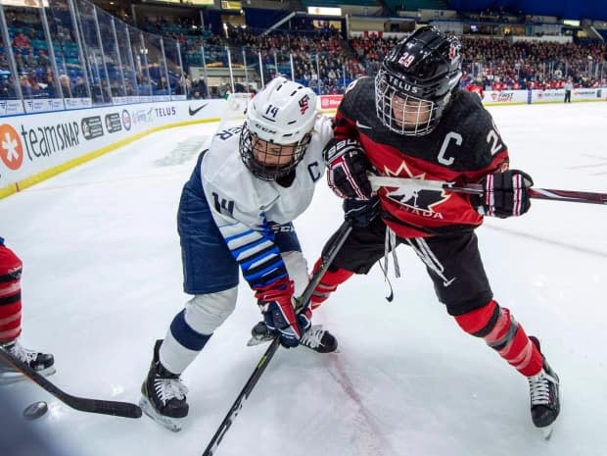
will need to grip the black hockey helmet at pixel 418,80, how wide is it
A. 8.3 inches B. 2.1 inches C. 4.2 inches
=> A.
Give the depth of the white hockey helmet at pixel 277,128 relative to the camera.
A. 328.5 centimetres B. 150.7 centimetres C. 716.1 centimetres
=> B.
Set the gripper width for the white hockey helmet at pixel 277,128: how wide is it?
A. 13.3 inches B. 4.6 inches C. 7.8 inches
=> C.
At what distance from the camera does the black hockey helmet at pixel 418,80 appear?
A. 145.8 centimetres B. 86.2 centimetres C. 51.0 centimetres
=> A.
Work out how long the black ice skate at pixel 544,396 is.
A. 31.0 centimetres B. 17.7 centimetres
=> A.
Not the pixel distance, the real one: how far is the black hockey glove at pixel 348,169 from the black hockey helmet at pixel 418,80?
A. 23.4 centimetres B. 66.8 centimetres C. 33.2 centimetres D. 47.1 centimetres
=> C.
